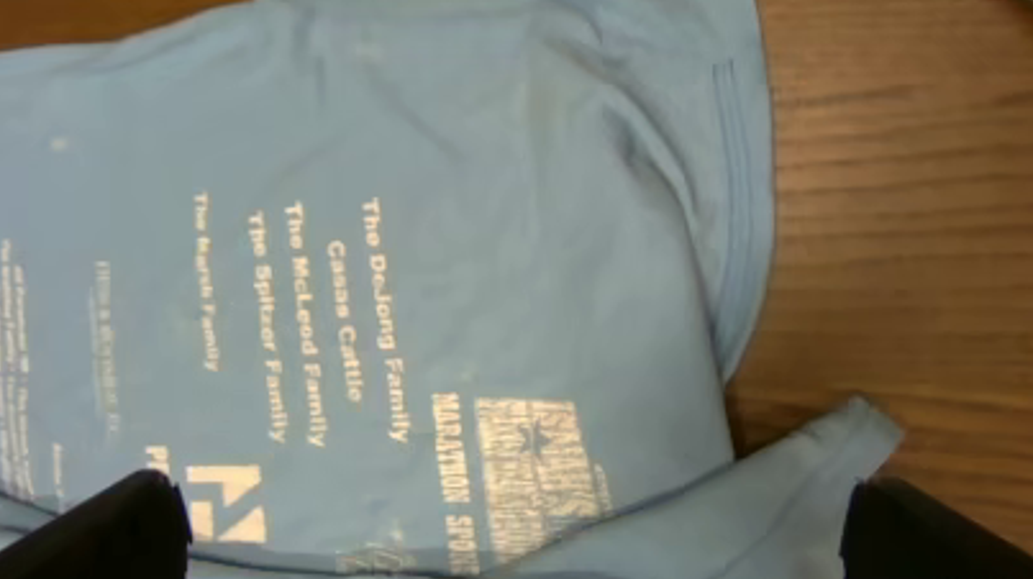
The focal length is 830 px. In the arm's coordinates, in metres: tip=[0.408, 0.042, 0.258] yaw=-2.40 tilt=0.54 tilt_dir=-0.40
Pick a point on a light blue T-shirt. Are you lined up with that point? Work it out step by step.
Light blue T-shirt: pixel (319, 252)
Spot straight below the gripper: (665, 333)
Error right in the image ~ -0.162 m
Error up in the image ~ 0.033 m
Image right, in the arm's axes = (cos(yaw), sin(yaw)) = (cos(-2.40), sin(-2.40)) = (-0.737, -0.675)
Image up, in the arm's axes = (-sin(yaw), cos(yaw)) = (0.675, -0.737)
Move = error right * image right + error up * image up = -0.162 * (-0.737, -0.675) + 0.033 * (0.675, -0.737) = (0.142, 0.085) m
Goal = tip + move = (0.408, 0.042) + (0.142, 0.085) = (0.550, 0.127) m
Length of the move = sqrt(0.142**2 + 0.085**2) = 0.165 m
Lined up (within 0.02 m)? 0.165 >= 0.02, so no
